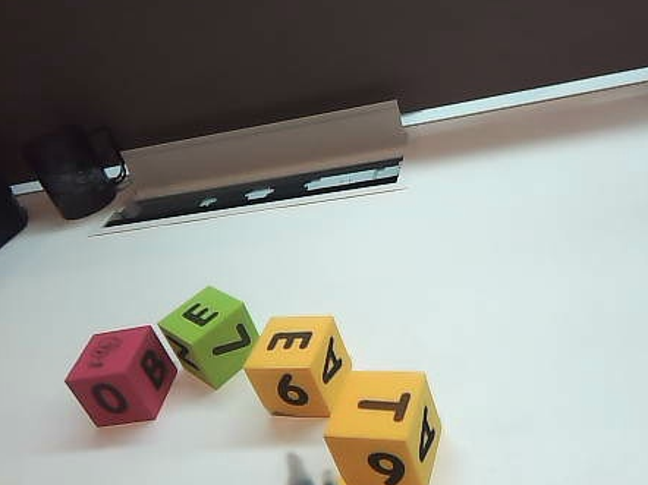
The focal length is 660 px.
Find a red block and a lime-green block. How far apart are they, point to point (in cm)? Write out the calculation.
Red block: pixel (120, 380), depth ≈ 48.2 cm
Lime-green block: pixel (211, 333), depth ≈ 49.8 cm
Gap in the image plane ≈ 6.9 cm
Depth gap = 49.8 − 48.2 = 1.6 cm
Total distance = √(gap in the image plane² + depth gap²) = √(6.9² + 1.6²) = 7.1 cm
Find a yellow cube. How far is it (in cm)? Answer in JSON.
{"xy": [384, 428], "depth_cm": 37.2}
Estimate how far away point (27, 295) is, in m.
0.723
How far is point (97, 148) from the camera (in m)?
0.862
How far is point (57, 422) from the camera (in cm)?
53.1
